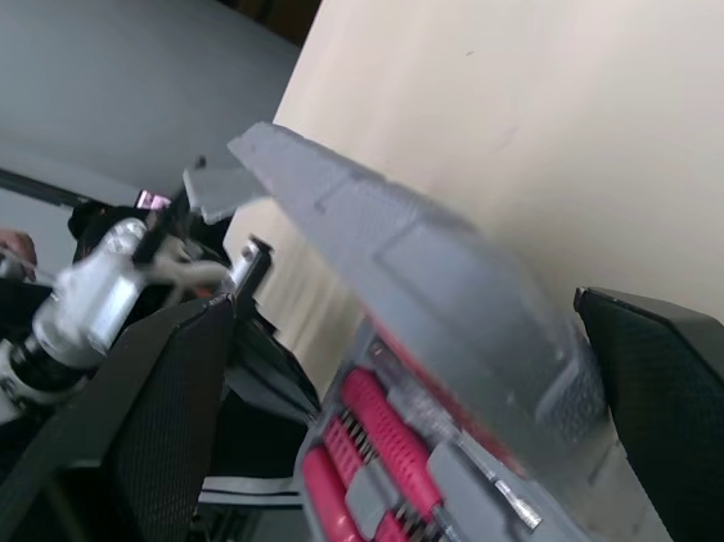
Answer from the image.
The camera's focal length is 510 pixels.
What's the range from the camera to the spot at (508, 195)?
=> Relative to the camera, the spot at (508, 195) sits at a depth of 24.1 centimeters.
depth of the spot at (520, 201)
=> The spot at (520, 201) has a depth from the camera of 23.2 centimeters.
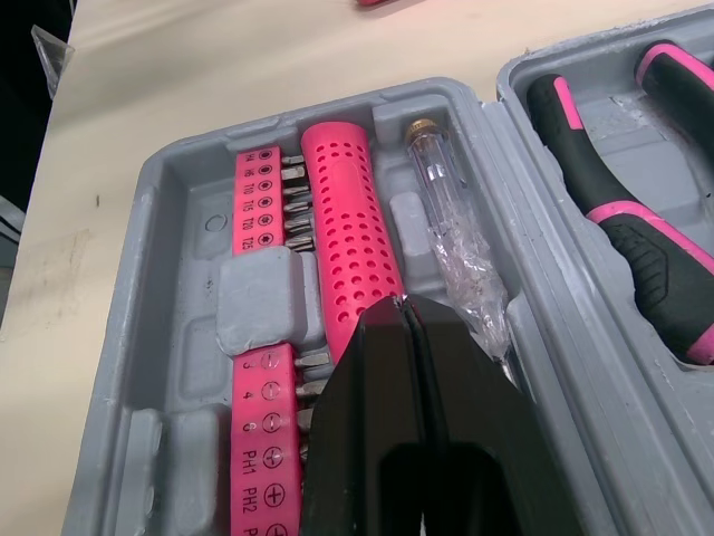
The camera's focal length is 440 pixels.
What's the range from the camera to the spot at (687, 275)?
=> Relative to the camera, the spot at (687, 275) sits at a depth of 10.1 centimeters.
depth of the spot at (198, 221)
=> The spot at (198, 221) has a depth from the camera of 15.9 centimeters.
